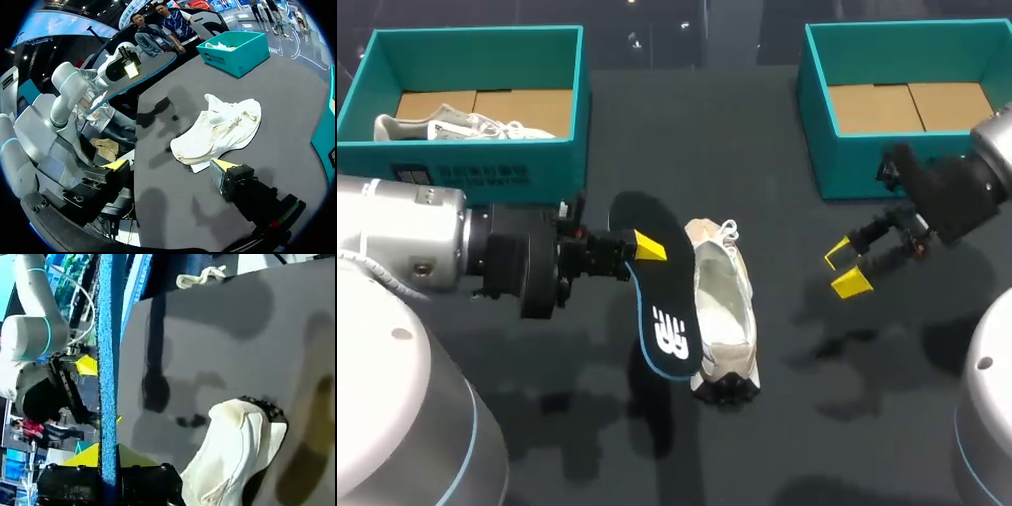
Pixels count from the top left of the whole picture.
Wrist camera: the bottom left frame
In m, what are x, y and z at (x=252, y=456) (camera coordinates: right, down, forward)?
(0.114, 0.097, 0.246)

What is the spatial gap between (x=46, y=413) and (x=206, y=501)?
27.7cm

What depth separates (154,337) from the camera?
2.341 ft

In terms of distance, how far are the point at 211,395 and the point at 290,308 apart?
23.3 centimetres

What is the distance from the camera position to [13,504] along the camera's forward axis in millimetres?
3667

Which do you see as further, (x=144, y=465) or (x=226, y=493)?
(x=226, y=493)

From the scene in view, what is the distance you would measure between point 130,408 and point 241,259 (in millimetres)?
706

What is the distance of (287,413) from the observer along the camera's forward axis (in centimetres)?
28.3

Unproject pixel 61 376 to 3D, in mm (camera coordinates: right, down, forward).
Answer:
(-172, -5, 316)

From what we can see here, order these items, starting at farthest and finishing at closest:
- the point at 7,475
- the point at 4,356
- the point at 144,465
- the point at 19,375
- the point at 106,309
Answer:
the point at 7,475 → the point at 4,356 → the point at 19,375 → the point at 144,465 → the point at 106,309

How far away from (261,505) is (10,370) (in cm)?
52.2

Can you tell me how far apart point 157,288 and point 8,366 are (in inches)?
98.75

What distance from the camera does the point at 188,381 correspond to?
50.9 cm

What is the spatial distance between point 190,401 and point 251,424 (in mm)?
242

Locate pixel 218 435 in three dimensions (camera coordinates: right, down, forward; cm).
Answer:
(7.2, 7.5, 27.7)

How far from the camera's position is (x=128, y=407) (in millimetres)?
765

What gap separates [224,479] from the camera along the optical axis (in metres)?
0.243

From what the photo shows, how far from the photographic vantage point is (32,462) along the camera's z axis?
177.52 inches

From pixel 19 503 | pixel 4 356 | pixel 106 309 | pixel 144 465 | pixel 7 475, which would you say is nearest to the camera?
pixel 106 309

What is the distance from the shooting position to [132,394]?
0.756 meters

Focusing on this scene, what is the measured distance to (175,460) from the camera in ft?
1.557

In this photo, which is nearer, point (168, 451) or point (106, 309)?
point (106, 309)

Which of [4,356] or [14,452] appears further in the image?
[14,452]
